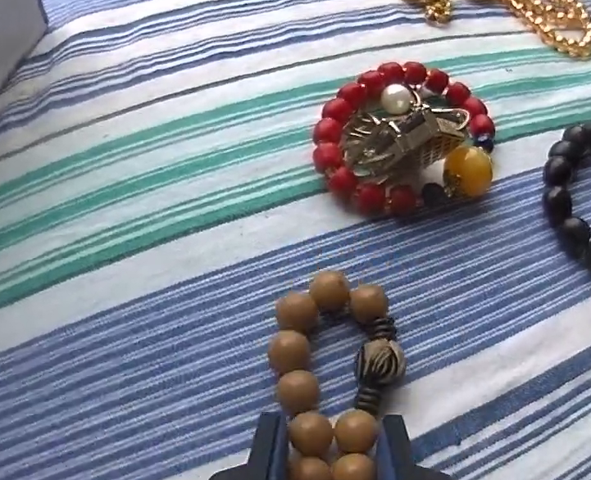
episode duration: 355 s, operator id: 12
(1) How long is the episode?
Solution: The episode lasts 355 seconds.
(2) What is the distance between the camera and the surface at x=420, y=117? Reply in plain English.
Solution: Approximately 144 mm.
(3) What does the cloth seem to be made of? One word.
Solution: Cotton
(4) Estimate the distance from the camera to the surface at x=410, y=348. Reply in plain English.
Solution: That's 138 mm.
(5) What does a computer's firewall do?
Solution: It monitors network traffic and blocks connections that its rules don't allow.
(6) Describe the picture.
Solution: A dark two-fingered gripper is at the tan beads of a bracelet on a striped cloth, with a red beaded bracelet, black beads and a gold-coloured chain nearby.
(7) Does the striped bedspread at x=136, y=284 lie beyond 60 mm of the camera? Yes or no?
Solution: Yes
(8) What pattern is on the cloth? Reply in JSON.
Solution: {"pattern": "stripes"}
